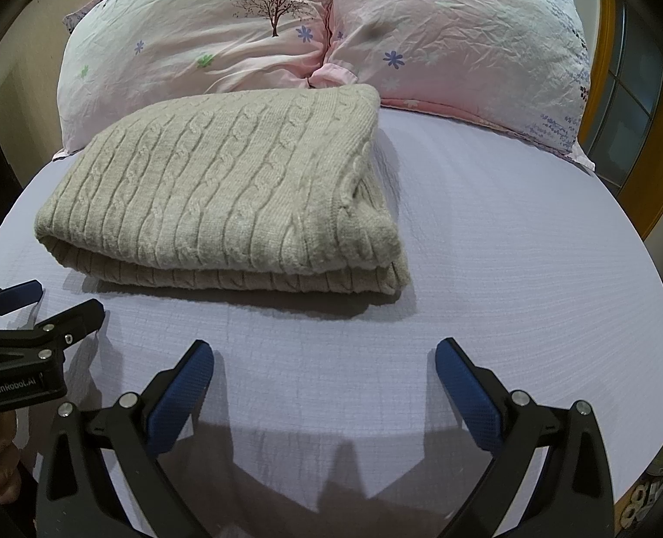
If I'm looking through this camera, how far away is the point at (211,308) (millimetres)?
Approximately 126 mm.
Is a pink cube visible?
No.
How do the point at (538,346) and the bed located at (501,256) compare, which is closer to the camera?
The point at (538,346).
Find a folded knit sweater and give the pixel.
(223,191)
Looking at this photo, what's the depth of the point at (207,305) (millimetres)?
Approximately 127 mm.
